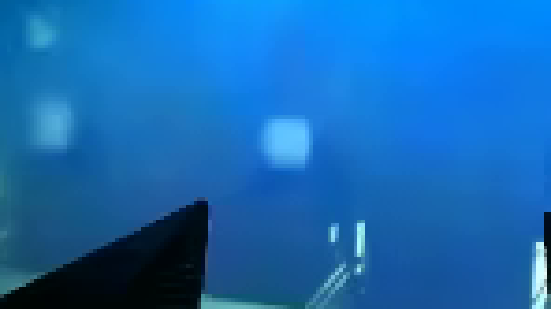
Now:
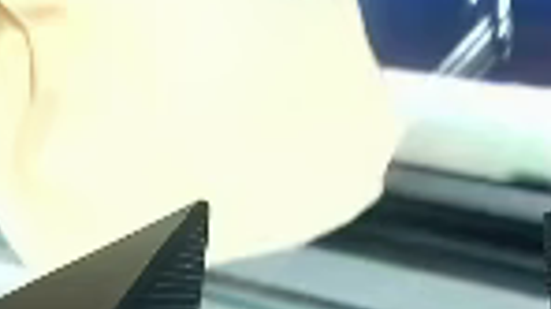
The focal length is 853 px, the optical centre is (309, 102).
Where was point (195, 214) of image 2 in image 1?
on the gripper
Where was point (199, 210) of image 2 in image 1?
on the gripper
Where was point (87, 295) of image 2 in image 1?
on the gripper
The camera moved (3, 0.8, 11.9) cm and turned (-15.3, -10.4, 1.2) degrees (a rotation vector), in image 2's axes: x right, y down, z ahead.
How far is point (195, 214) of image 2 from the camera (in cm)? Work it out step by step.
In image 1: it moves with the camera, so can't triangulate
Depth ≈ 15.8 cm
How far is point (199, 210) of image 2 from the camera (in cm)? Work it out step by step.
In image 1: it moves with the camera, so can't triangulate
Depth ≈ 16.2 cm
